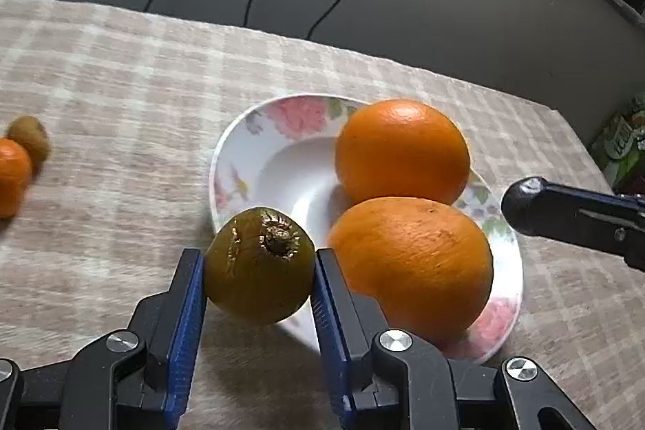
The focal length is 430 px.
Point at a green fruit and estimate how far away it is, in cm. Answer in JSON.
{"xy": [261, 272], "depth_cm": 10.6}
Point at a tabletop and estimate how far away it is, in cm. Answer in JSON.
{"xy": [102, 80], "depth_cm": 26.6}
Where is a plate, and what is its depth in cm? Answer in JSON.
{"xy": [239, 150], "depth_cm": 21.1}
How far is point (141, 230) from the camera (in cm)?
19.6
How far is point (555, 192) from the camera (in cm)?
13.1
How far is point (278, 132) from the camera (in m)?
0.237
